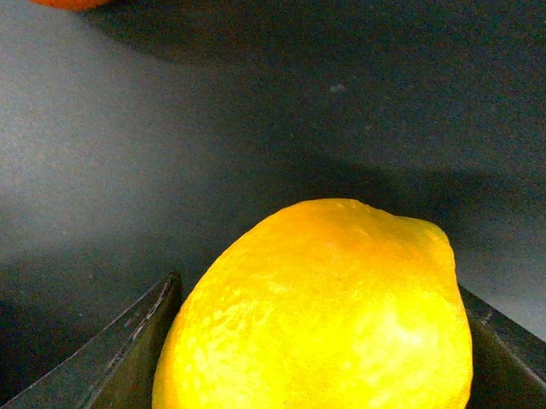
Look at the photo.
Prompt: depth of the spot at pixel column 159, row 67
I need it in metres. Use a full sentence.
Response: The spot at pixel column 159, row 67 has a depth from the camera of 0.127 m.

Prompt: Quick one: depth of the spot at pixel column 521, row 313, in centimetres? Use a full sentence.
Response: The range from the camera to the spot at pixel column 521, row 313 is 10.5 cm.

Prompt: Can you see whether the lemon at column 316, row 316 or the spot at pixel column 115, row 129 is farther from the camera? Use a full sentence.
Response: In terms of distance to the camera, between the lemon at column 316, row 316 and the spot at pixel column 115, row 129 the larger belongs to the spot at pixel column 115, row 129.

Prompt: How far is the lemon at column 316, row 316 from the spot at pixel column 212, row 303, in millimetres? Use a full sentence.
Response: The estimated distance from the spot at pixel column 212, row 303 to the lemon at column 316, row 316 is 21 mm.

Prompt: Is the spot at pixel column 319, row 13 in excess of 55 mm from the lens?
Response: Yep

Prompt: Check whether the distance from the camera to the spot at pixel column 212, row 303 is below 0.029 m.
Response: Nope

